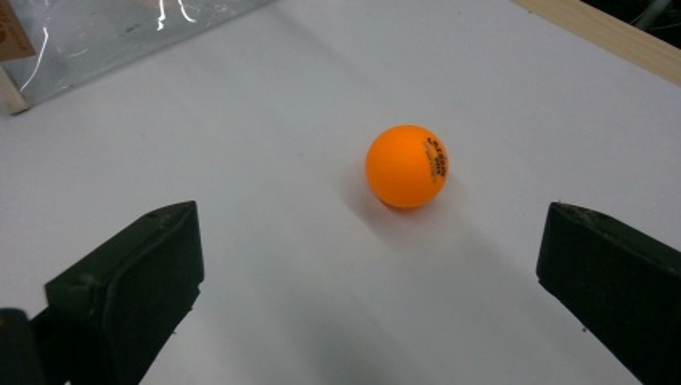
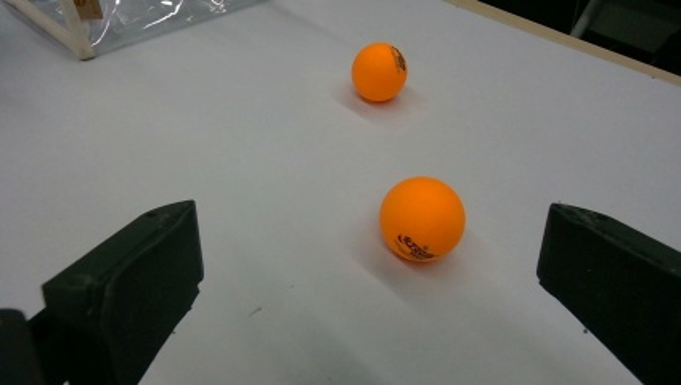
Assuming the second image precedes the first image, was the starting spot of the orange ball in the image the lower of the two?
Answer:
no
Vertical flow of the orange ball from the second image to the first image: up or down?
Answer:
down
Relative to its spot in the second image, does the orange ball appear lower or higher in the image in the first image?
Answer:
lower
